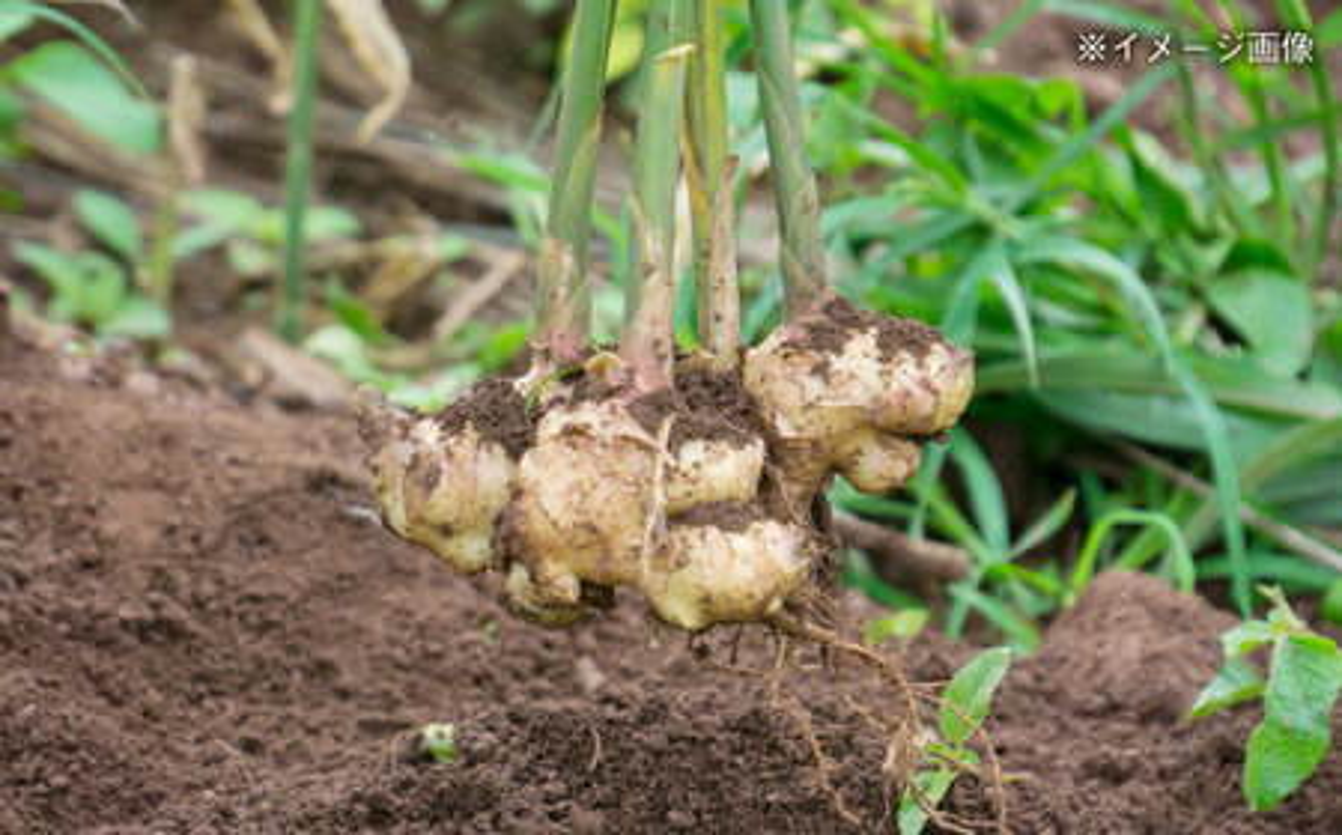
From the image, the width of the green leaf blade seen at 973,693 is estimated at 12 millimeters.
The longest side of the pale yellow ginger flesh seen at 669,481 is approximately 148 millimeters.
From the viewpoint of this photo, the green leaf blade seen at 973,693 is 682 millimeters away.
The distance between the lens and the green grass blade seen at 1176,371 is 884 millimeters.
